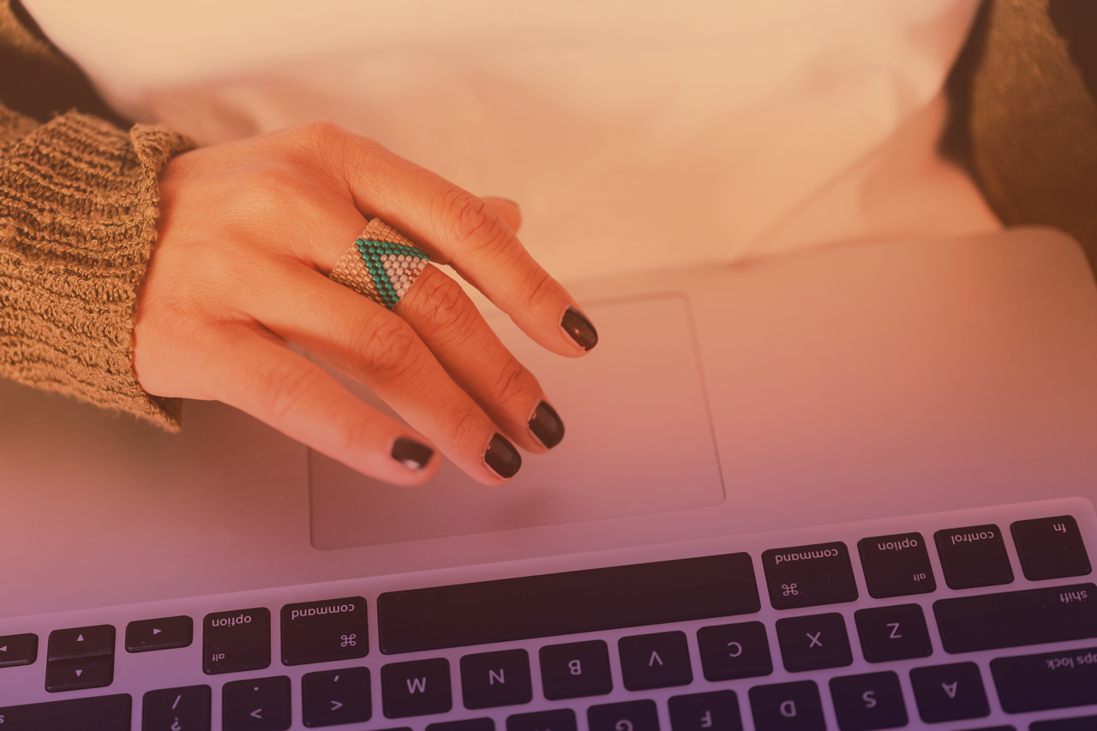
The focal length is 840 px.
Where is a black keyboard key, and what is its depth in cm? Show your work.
Position in the image: (565, 602)
Edges: (380, 626), (752, 583)
Apparent span = √((752 - 380)² + (626 - 583)²) = 374 px
Real span ≈ 8.9 cm
Distance = focal length · real span / apparent span = 840 · 8.9 / 374 = 20.0 cm
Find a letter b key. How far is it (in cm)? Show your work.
Position in the image: (576, 669)
Edges: (541, 672), (609, 668)
Apparent span = √((609 - 541)² + (672 - 668)²) = 68 px
Real span ≈ 1.6 cm
Distance = focal length · real span / apparent span = 840 · 1.6 / 68 = 19.8 cm
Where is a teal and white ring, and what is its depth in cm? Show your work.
Position in the image: (380, 265)
Edges: (328, 276), (428, 256)
Apparent span = √((428 - 328)² + (276 - 256)²) = 102 px
Real span ≈ 2.5 cm
Distance = focal length · real span / apparent span = 840 · 2.5 / 102 = 20.6 cm
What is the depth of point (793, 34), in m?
0.24
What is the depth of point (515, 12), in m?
0.23
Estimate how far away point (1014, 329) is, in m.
0.22
